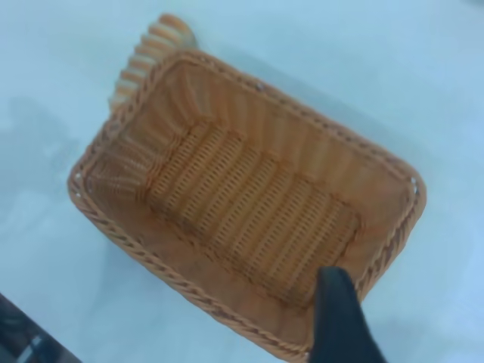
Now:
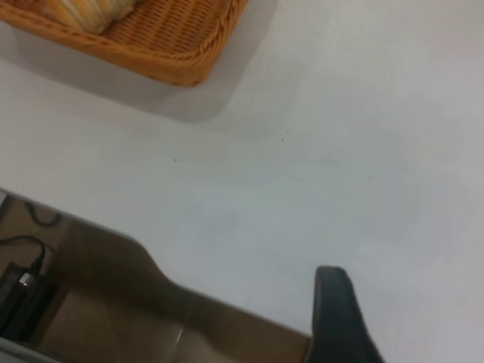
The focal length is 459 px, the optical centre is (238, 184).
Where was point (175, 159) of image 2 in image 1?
out of view
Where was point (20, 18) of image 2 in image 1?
[147, 264]
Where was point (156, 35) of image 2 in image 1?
[274, 251]
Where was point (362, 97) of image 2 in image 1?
out of view
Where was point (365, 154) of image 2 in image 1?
out of view
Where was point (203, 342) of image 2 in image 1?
out of view
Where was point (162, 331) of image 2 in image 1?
out of view
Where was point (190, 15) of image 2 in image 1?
[312, 233]
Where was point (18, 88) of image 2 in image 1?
[141, 281]
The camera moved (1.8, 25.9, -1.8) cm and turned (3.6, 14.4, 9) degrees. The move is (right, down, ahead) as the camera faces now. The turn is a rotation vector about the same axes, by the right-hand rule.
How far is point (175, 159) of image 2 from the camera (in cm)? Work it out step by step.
Match in image 1: out of view, so can't triangulate
Depth ≈ 45.0 cm
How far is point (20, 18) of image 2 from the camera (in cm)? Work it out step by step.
Match in image 1: (147, 264)
Lens distortion: small
Corrected for the turn = (147, 264) rotated by (-3.6, -14.4, -9) degrees = (34, 327)
Parallax in y = 327 - 18 = 309 px
Pixels from centre = 327 - 184 = 143 px
Depth = (focal length * move down - pixels from centre * move ahead) / parallax = (459 * 25.9 - 143 * (-1.8)) / 309 = (11888.1 - (-257.4)) / 309 = 12145.5 / 309 = 39.3 cm
